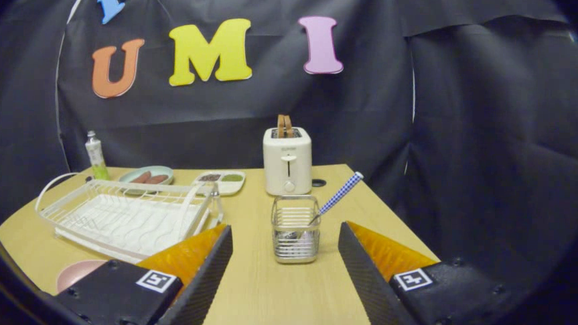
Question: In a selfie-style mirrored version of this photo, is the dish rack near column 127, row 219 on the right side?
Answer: yes

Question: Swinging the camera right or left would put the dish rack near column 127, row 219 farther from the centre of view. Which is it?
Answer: right

